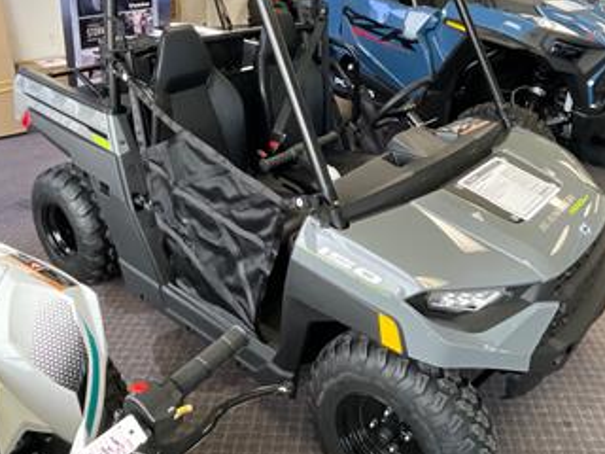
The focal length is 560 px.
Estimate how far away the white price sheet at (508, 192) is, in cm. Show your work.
Endpoints: (457, 183), (559, 190)
Real size ≈ 30.5 cm
Size in pixels = sqrt((559 - 457)^2 + (190 - 183)^2) = 102 px
Depth = focal length * real size / size in pixels = 560 * 30.5 / 102 = 167.5 cm
